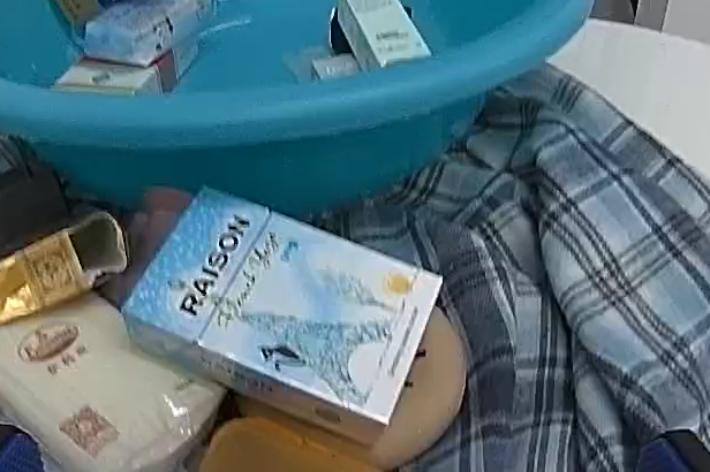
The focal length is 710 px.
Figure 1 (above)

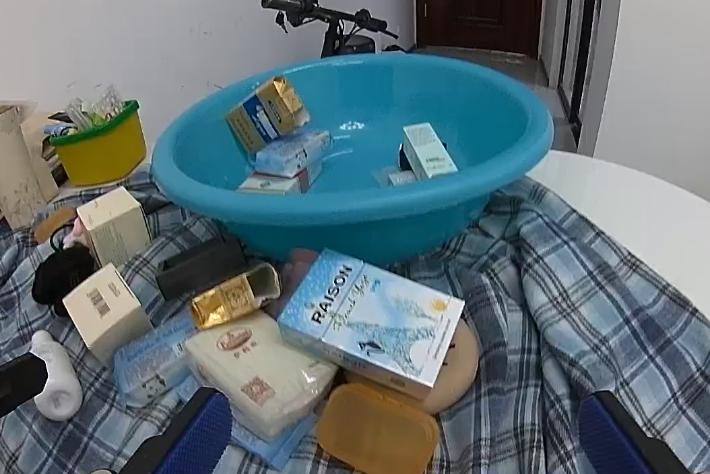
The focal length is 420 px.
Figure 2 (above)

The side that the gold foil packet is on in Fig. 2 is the left.
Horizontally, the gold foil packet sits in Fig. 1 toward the left.
